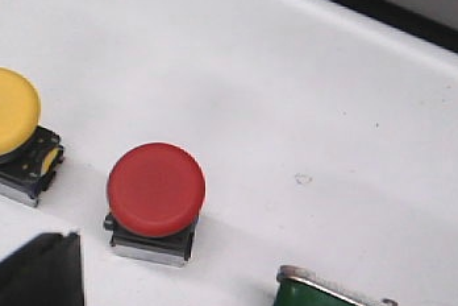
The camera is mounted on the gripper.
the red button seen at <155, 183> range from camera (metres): 0.255
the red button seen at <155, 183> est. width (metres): 0.037
